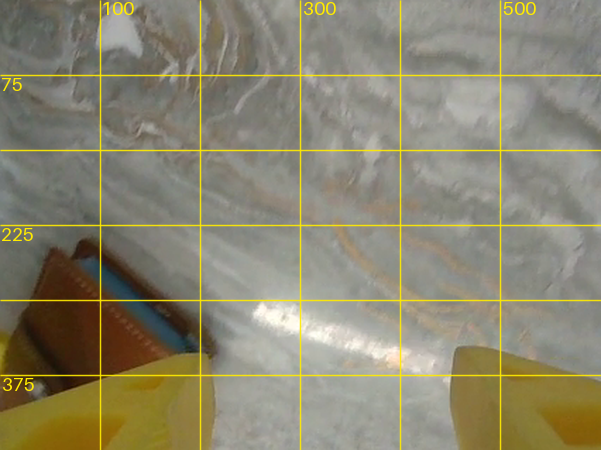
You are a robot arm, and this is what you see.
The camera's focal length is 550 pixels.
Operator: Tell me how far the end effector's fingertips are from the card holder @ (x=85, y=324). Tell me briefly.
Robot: 147mm, roughly.
